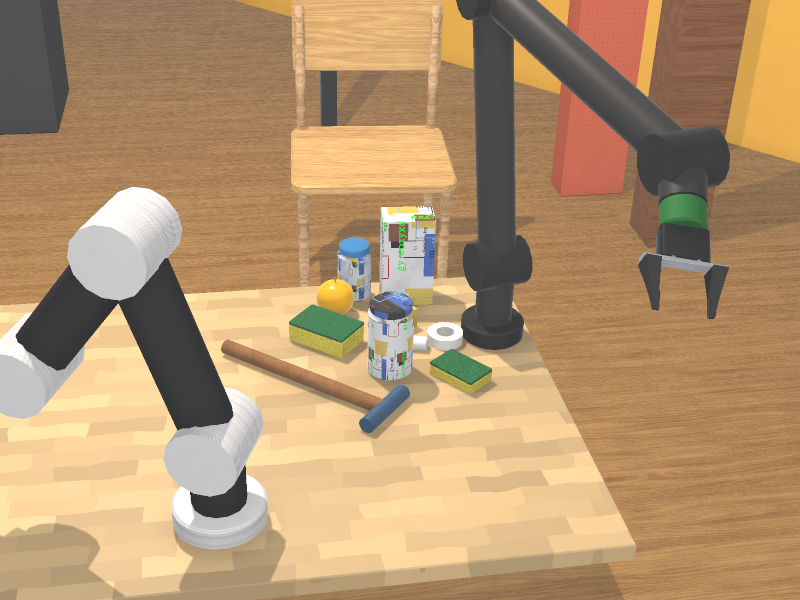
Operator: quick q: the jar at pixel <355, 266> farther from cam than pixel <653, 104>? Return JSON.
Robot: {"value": true}
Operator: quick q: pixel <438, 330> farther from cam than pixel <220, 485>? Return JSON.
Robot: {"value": true}
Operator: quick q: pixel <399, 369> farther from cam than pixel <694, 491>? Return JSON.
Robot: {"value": false}
